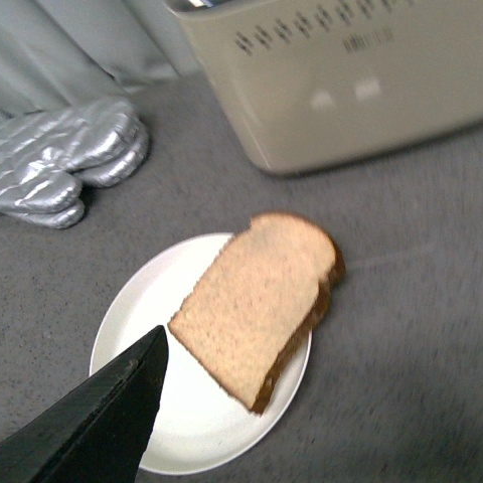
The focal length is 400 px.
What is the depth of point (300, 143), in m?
0.341
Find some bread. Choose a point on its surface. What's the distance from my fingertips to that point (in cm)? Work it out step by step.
Where the fingertips would meet: at (323, 336), depth ~ 10.0 cm
Bread: at (257, 302), depth ~ 29.8 cm
Forward = object depth - fingertip depth = 29.8 - 10.0 = 19.8 cm
Right of the fingertips ~ -3.4 cm
Down from the fingertips ~ 1.9 cm
Distance = sqrt(forward**2 + right**2 + down**2) = sqrt(19.8**2 + (-3.4)**2 + 1.9**2) = 20.2 cm
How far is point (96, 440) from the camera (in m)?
0.070
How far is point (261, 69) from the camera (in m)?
0.281
